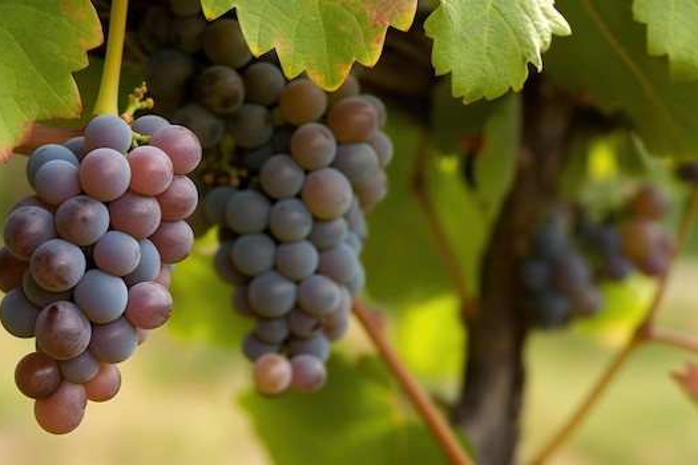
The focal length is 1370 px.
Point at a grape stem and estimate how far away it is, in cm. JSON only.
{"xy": [440, 233], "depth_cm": 76.3}
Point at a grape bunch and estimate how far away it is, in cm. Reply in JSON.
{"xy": [95, 258], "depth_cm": 43.2}
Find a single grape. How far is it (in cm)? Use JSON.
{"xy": [63, 330], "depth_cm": 42.5}
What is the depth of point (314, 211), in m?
0.520
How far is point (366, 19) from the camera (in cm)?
45.7
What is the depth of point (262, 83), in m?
0.514
